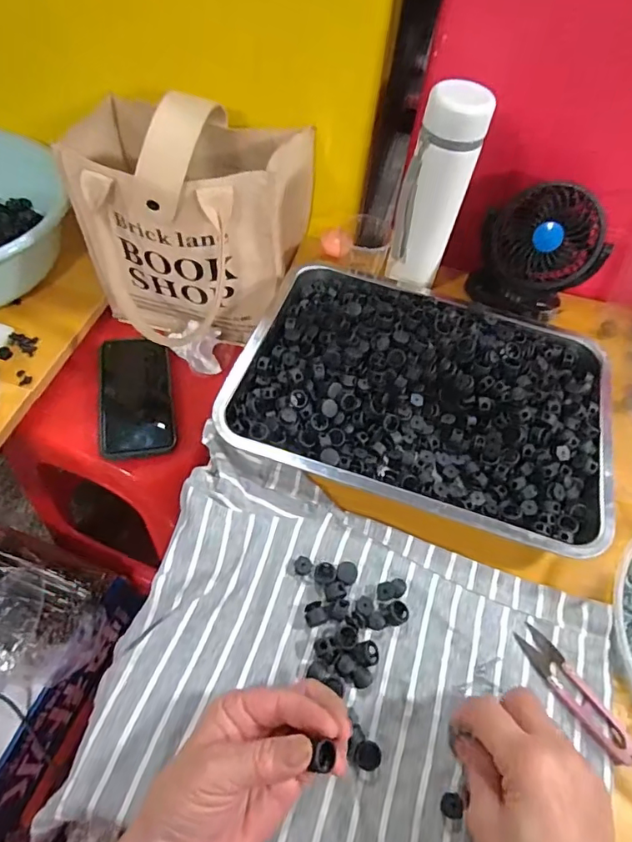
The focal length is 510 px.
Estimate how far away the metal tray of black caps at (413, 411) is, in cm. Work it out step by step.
Opposite edges: (216, 396), (615, 526)
True size ≈ 40.3 cm
Size in pixels = √((615 - 216)² + (526 - 396)²) = 420 px
Depth = focal length × true size / size in pixels = 510 × 40.3 / 420 = 48.9 cm
